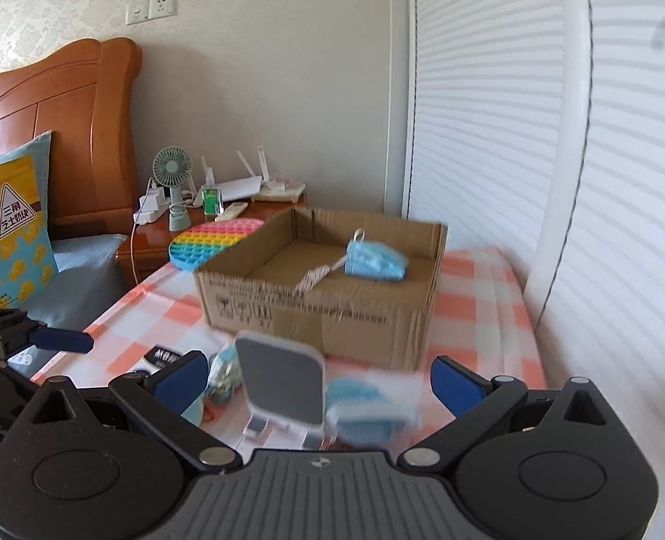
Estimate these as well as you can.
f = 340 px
Query: Need depth of the surface at (x=343, y=388) from the camera.
Result: The surface at (x=343, y=388) sits 24.3 cm from the camera.
Query: Need depth of the surface at (x=383, y=405) from the camera.
Result: The surface at (x=383, y=405) sits 23.5 cm from the camera.
Query: Need depth of the surface at (x=381, y=406) from the camera.
Result: The surface at (x=381, y=406) sits 23.4 cm from the camera.
Query: Need depth of the surface at (x=354, y=87) from the camera.
Result: The surface at (x=354, y=87) sits 99.0 cm from the camera.
Query: Need depth of the surface at (x=443, y=387) from the camera.
Result: The surface at (x=443, y=387) sits 11.7 cm from the camera.
Query: Need depth of the surface at (x=509, y=75) from the camera.
Result: The surface at (x=509, y=75) sits 47.4 cm from the camera.
Query: How far away does the surface at (x=535, y=194) sit from the point where this was shot?
Result: The surface at (x=535, y=194) sits 46.7 cm from the camera.
Query: distance from the surface at (x=354, y=87) to the surface at (x=383, y=405)?
Result: Between the surface at (x=354, y=87) and the surface at (x=383, y=405), the distance is 101.5 cm.
